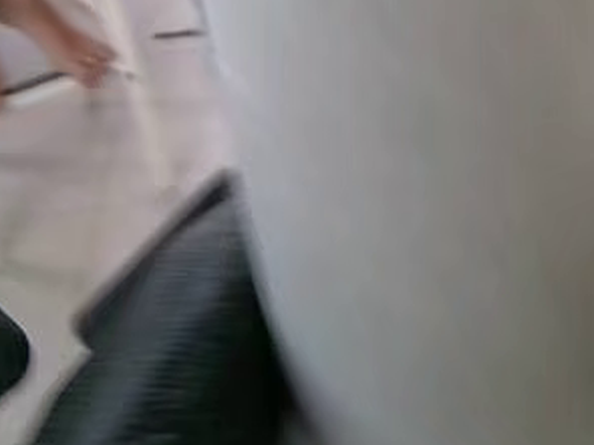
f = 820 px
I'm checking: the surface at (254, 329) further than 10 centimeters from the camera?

no

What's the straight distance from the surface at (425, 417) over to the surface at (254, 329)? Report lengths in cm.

1.6

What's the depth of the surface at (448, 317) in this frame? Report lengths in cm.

6.2

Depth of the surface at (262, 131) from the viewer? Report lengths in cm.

6.2

